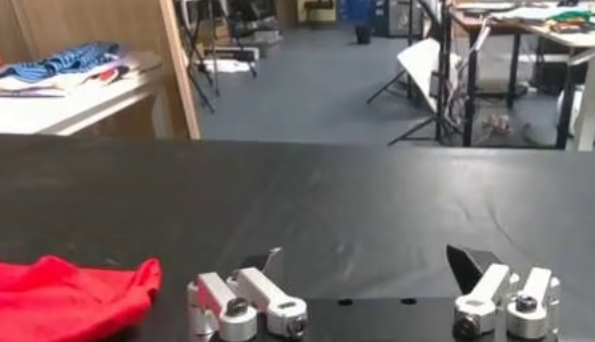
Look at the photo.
The estimated depth of the surface at column 92, row 324 from the camera is 1.1 feet.
Seen from the camera, the surface at column 103, row 229 lies at a depth of 1.7 feet.
Taking depth into account, the surface at column 139, row 241 and the surface at column 92, row 324 are 0.5 feet apart.
